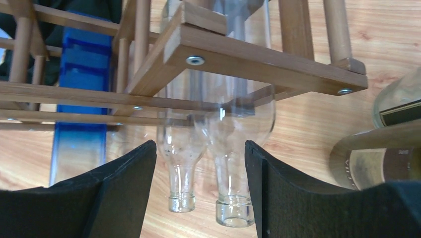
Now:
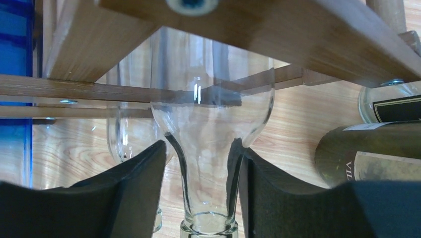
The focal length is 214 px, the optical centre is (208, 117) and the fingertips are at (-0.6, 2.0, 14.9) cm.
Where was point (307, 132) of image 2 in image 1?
[322, 140]
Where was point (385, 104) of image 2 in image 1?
[388, 112]
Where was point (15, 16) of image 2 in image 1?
[101, 55]
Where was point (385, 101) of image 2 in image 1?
[388, 109]
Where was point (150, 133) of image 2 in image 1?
[187, 138]
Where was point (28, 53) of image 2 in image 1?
[106, 78]
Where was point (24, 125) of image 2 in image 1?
[100, 130]
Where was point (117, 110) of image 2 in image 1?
[165, 119]
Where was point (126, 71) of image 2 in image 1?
[171, 91]
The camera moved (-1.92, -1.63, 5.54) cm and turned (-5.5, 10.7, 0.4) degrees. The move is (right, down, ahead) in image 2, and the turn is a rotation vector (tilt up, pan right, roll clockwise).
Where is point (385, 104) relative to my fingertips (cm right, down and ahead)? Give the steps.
Same point in image 1: (388, 112)
Lens distortion: small
With the camera's turn undone = (388, 112) rotated by (5.5, -10.7, -0.4) degrees = (329, 92)
Parallax in x = 329 − 385 = -56 px
Pixels from centre = 329 − 208 = 121 px
Depth = (focal length × move right − pixels from centre × move ahead) ÷ parallax = (214 × (-1.92) − 121 × 5.54) ÷ (-56) = (-410.88 − 670.34) ÷ (-56) = -1081.22 ÷ (-56) = 19.3 cm
Right of the camera ≈ 16.2 cm
Down from the camera ≈ -1.2 cm
From the fingertips = (right, down, depth) − fingertips = (16.2, -1.2, 19.3) − (-0.6, 2.0, 14.9) = (16.8, -3.2, 4.4) cm
Would closing now pinch that exact spot? no
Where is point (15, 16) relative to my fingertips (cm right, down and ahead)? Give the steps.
Same point in image 1: (101, 55)
Lens distortion: small
With the camera's turn undone = (101, 55) rotated by (5.5, -10.7, -0.4) degrees = (39, 23)
Parallax in x = 39 − 15 = 24 px
Pixels from centre = 39 − 208 = -169 px
Depth = (focal length × move right − pixels from centre × move ahead) ÷ parallax = (214 × (-1.92) − (-169) × 5.54) ÷ 24 = (-410.88 − (-936.26)) ÷ 24 = 525.38 ÷ 24 = 21.9 cm
Right of the camera ≈ -19.9 cm
Down from the camera ≈ -10.5 cm
From the fingertips = (right, down, depth) − fingertips = (-19.9, -10.5, 21.9) − (-0.6, 2.0, 14.9) = (-19.3, -12.5, 7.0) cm
Would closing now pinch that exact spot? no
